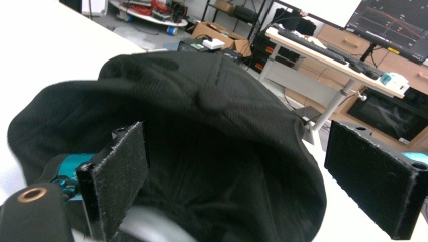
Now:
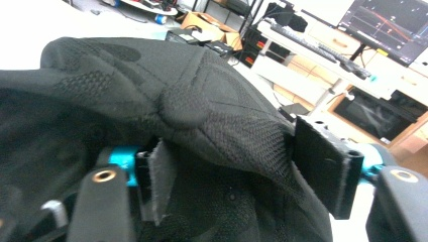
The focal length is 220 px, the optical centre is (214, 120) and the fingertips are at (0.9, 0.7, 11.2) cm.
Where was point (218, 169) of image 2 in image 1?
[234, 145]
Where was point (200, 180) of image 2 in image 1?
[220, 154]
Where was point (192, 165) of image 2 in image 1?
[217, 142]
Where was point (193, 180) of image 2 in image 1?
[215, 154]
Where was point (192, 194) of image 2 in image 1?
[215, 163]
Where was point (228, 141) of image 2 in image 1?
[242, 120]
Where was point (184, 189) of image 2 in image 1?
[209, 160]
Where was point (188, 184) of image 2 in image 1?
[212, 156]
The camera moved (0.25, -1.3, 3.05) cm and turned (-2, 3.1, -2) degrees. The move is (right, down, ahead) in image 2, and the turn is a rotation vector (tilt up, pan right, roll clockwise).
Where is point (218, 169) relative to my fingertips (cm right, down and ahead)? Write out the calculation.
In image 1: (234, 145)
Lens distortion: small
Without the rotation = (234, 145) rotated by (2, -3.1, 2) degrees = (221, 138)
Parallax in y = 138 - 169 = -31 px
Pixels from centre = 138 - 120 = 18 px
Depth = (focal length * move down - pixels from centre * move ahead) / parallax = (220 * (-1.3) - 18 * 3.05) / (-31) = (-286 - 54.9) / (-31) = -340.9 / (-31) = 11.0 cm
Right of the camera = (x - centre x) * depth / focal length = (218 - 214) * 11.0 / 220 = 0.2 cm
Down from the camera = (y - centre y) * depth / focal length = (169 - 120) * 11.0 / 220 = 2.5 cm
From the fingertips = (right, down, depth) - fingertips = (0.2, 2.5, 11.0) - (0.9, 0.7, 11.2) = (-0.7, 1.8, -0.2) cm
Is that point where the fingertips would close? maybe
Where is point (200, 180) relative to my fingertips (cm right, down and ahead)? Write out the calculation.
In image 1: (220, 154)
Lens distortion: small
Without the rotation = (220, 154) rotated by (2, -3.1, 2) degrees = (207, 146)
Parallax in y = 146 - 180 = -34 px
Pixels from centre = 146 - 120 = 26 px
Depth = (focal length * move down - pixels from centre * move ahead) / parallax = (220 * (-1.3) - 26 * 3.05) / (-34) = (-286 - 79.3) / (-34) = -365.3 / (-34) = 10.7 cm
Right of the camera = (x - centre x) * depth / focal length = (200 - 214) * 10.7 / 220 = -0.7 cm
Down from the camera = (y - centre y) * depth / focal length = (180 - 120) * 10.7 / 220 = 2.9 cm
From the fingertips = (right, down, depth) - fingertips = (-0.7, 2.9, 10.7) - (0.9, 0.7, 11.2) = (-1.6, 2.2, -0.5) cm
Is that point where the fingertips would close? no
